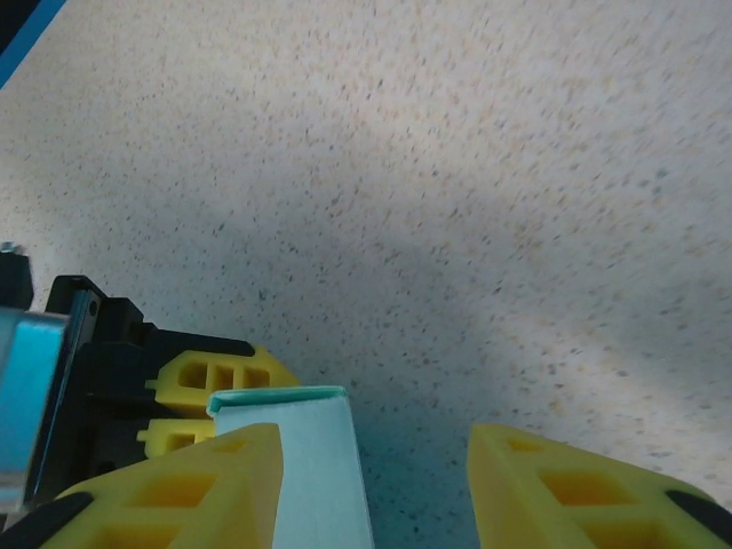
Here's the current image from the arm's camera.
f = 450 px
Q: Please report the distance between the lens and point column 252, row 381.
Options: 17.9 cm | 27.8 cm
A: 17.9 cm
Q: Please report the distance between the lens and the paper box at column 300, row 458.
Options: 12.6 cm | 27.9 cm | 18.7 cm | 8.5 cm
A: 12.6 cm
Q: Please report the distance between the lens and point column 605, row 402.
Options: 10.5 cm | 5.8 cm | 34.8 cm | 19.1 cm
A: 19.1 cm
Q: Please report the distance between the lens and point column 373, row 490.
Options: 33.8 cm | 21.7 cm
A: 21.7 cm
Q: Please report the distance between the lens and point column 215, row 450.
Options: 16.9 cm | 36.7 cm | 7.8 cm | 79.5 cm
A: 7.8 cm
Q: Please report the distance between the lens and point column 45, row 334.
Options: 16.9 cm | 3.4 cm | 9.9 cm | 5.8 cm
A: 9.9 cm
